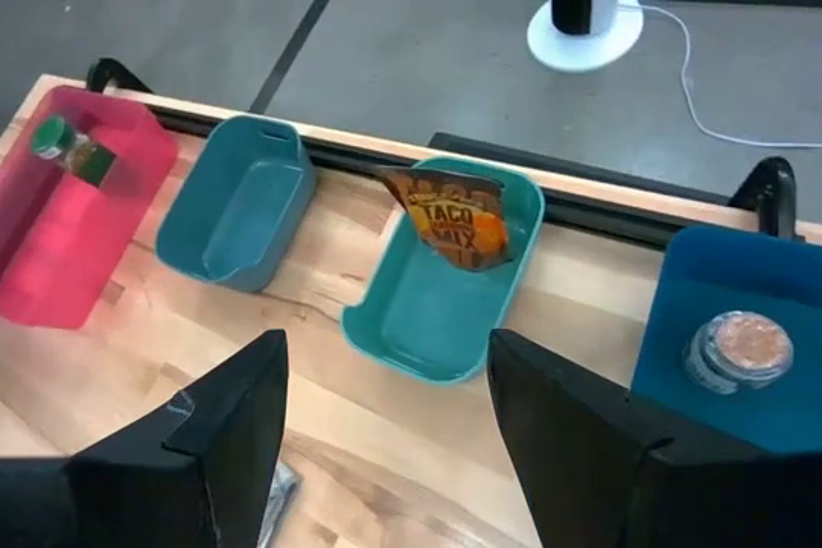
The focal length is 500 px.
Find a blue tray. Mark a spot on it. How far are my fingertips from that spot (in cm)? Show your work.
Where the fingertips would meet: pixel (400, 356), depth ≈ 10.9 cm
Blue tray: pixel (426, 314), depth ≈ 38.7 cm
Ahead = object depth - fingertip depth = 38.7 - 10.9 = 27.8 cm
Right of the fingertips ≈ 4.7 cm
Down from the fingertips ≈ 1.4 cm
Straight-line distance = √(ahead² + right² + down²) = √(27.8² + 4.7² + 1.4²) = 28.2 cm
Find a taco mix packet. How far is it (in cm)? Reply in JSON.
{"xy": [451, 200], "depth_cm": 30.7}
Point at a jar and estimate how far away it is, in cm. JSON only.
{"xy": [742, 349], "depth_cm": 25.5}
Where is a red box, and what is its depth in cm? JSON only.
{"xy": [31, 258], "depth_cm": 59.5}
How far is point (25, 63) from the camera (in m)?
2.609
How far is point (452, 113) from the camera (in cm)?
147.8
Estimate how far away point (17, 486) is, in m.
0.034
